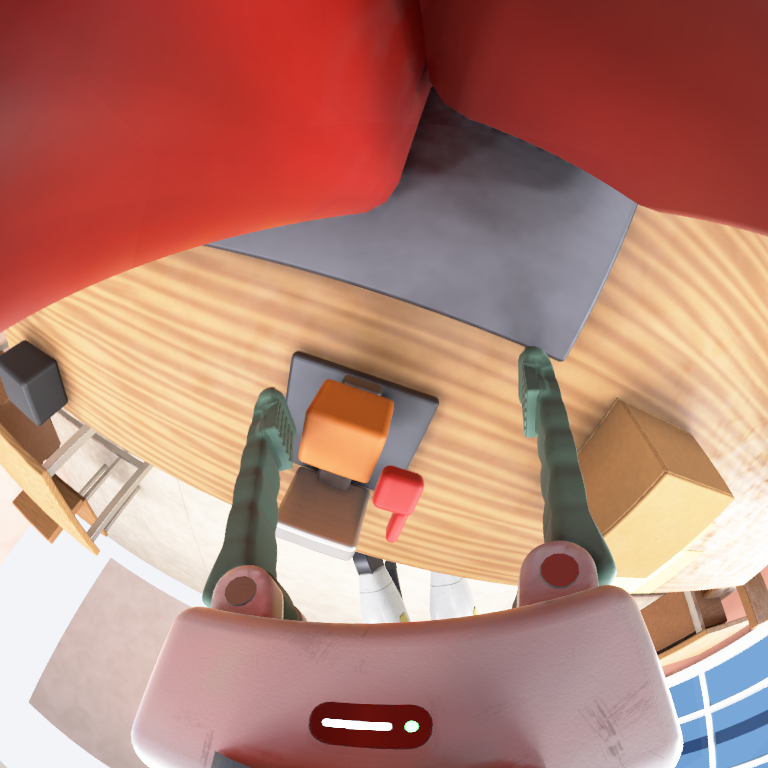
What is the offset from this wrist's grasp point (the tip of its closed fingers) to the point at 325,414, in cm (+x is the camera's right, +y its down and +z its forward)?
(-4.2, 1.2, 0.5)

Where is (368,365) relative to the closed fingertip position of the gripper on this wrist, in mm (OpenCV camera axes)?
(-20, -18, 55)

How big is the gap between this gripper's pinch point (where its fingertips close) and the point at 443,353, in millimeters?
57

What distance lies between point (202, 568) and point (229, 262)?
3353 mm

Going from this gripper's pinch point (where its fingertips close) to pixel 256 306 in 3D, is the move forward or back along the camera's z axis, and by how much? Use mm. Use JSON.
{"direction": "forward", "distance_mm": 45}

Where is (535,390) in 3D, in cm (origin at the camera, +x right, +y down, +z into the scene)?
(6.3, 0.3, 12.9)

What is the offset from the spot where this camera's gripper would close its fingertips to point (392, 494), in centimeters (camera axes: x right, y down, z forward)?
(-0.4, 5.8, 0.5)

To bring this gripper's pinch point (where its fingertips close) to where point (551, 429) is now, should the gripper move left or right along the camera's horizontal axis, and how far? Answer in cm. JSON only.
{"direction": "right", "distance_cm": 5.0}

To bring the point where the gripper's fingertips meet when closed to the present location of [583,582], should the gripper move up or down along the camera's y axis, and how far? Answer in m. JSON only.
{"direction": "down", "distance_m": 0.037}

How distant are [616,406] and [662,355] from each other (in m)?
0.055

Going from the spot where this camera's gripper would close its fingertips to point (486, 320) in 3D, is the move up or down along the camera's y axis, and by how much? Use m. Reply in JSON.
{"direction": "up", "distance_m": 0.039}

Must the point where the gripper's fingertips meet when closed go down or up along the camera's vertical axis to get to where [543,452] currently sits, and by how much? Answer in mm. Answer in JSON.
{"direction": "down", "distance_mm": 19}

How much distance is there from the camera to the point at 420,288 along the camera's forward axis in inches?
6.64

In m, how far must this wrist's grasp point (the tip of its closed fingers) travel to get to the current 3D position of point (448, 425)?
0.085

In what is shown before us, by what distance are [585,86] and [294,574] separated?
258.0 cm

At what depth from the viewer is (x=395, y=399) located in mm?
230

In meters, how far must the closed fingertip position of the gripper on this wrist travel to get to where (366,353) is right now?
0.061

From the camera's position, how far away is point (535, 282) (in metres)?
0.156

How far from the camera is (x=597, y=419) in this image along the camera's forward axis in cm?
22.3

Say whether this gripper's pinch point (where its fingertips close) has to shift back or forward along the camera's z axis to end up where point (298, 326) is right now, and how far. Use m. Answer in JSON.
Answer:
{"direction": "forward", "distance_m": 0.048}
